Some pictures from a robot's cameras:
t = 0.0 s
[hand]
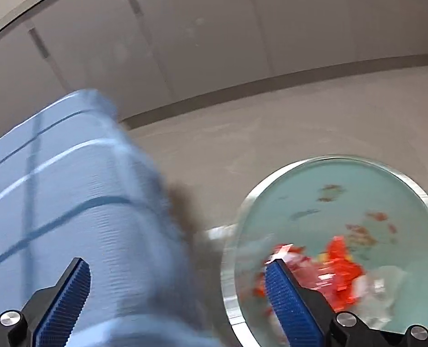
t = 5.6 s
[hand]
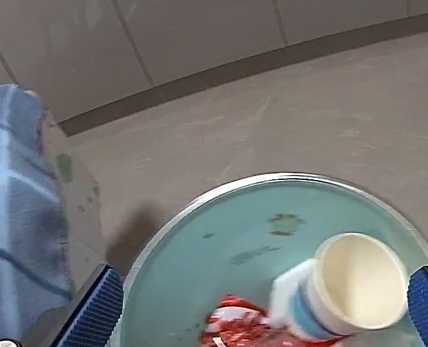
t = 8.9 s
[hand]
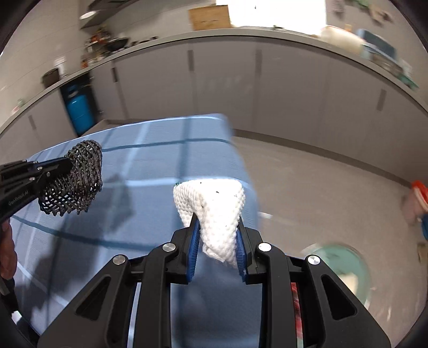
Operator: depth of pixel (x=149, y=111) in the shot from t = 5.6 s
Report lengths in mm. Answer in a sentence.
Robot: It's about 1297 millimetres away.
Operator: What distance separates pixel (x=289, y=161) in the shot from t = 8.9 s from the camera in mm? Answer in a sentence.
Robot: The camera is 1014 millimetres from pixel (x=289, y=161) in the shot from t = 8.9 s.
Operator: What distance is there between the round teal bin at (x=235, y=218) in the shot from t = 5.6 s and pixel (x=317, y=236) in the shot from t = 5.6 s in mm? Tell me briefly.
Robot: roughly 71 millimetres
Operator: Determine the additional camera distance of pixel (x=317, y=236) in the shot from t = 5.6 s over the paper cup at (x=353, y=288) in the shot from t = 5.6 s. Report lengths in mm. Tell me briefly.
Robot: 74 millimetres, approximately.
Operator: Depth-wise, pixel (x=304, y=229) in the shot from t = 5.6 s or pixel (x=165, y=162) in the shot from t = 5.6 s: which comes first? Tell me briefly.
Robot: Pixel (x=304, y=229) in the shot from t = 5.6 s, it seems.
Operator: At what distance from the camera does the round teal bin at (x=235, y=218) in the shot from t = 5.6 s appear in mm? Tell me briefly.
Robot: 311 millimetres or so.
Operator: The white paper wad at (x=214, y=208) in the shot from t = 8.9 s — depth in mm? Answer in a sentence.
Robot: The depth is 101 millimetres.
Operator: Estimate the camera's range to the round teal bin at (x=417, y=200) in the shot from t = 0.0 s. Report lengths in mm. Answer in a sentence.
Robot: It's 228 millimetres away.
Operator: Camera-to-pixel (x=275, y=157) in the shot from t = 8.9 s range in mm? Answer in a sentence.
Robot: That's 1051 millimetres.
